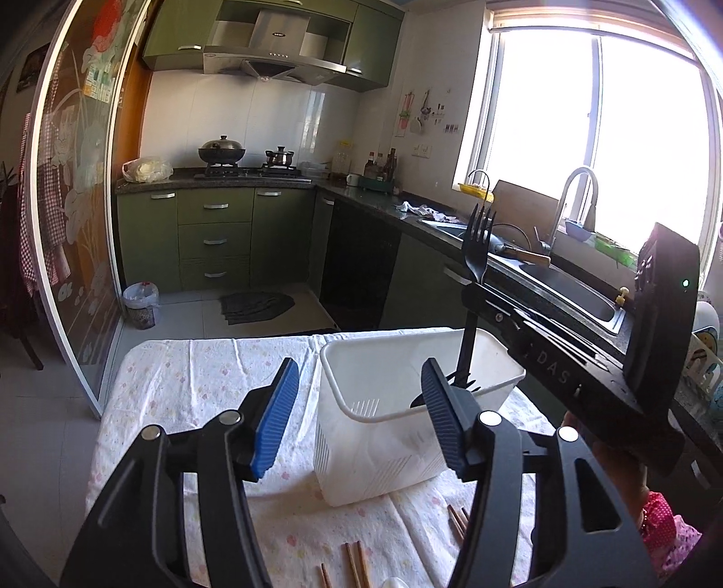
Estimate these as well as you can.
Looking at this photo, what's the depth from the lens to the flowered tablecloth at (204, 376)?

Depth: 30.6 centimetres.

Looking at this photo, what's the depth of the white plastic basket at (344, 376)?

Depth: 17.9 centimetres.

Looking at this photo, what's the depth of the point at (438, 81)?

Depth: 133.9 centimetres.

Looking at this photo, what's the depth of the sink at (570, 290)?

Depth: 82.5 centimetres.

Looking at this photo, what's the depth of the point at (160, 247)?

Depth: 133.1 centimetres.

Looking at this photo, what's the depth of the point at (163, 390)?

Depth: 26.4 centimetres.

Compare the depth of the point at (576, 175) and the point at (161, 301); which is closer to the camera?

Going with the point at (576, 175).

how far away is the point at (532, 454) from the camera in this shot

Somewhere near 6.2 centimetres.

